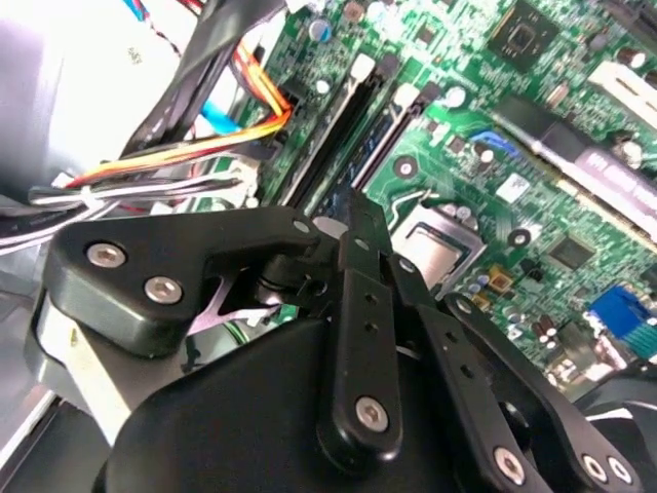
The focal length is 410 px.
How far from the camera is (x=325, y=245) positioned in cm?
12.5

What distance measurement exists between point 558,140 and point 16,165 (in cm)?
26.5

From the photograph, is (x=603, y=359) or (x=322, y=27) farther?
(x=603, y=359)

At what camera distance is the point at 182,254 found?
8.6cm

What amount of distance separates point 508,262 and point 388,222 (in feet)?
0.239

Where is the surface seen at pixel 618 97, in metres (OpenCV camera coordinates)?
(0.120, -0.060, 0.165)

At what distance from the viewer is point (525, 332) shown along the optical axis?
9.88 inches

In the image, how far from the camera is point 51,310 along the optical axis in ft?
0.247

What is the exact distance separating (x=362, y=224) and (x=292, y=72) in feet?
0.274

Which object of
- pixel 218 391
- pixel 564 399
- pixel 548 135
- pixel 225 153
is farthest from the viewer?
pixel 225 153

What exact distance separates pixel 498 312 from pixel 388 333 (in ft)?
0.599

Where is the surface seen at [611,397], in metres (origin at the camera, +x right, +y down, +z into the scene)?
(0.139, 0.076, 0.197)

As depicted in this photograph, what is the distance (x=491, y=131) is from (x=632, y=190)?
0.204ft

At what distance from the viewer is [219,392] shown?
2.54 inches

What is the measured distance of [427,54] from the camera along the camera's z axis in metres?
0.172

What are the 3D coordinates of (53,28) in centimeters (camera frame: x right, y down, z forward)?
(-12.8, -10.1, 18.8)

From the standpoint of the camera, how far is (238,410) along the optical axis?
6.4cm

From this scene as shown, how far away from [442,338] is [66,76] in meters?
0.216

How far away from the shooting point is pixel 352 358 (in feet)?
0.243

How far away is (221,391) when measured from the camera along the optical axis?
0.065 metres

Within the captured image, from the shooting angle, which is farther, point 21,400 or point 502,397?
point 21,400

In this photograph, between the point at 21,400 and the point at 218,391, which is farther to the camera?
the point at 21,400

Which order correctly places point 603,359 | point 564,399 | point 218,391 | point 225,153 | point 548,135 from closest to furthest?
point 218,391 → point 564,399 → point 548,135 → point 225,153 → point 603,359
